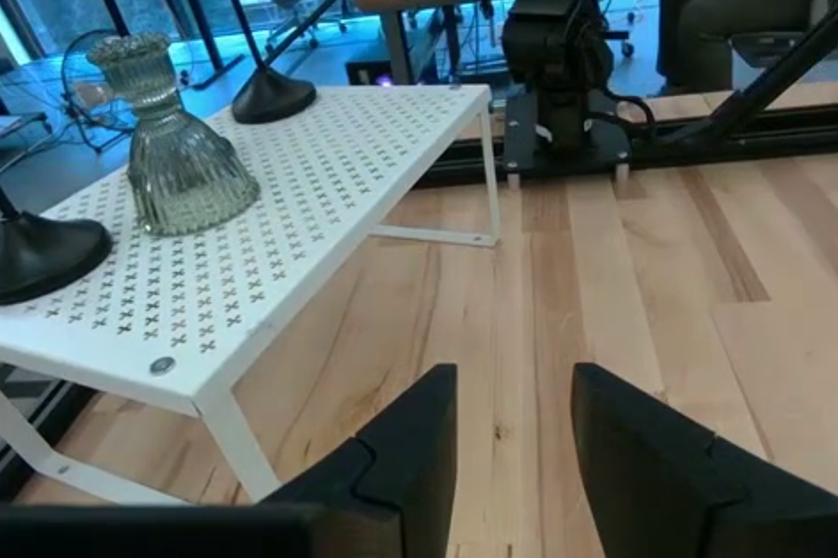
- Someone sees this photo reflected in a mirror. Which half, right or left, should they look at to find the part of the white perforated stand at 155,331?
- Right
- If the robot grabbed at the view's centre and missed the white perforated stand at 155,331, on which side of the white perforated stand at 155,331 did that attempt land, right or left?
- Right
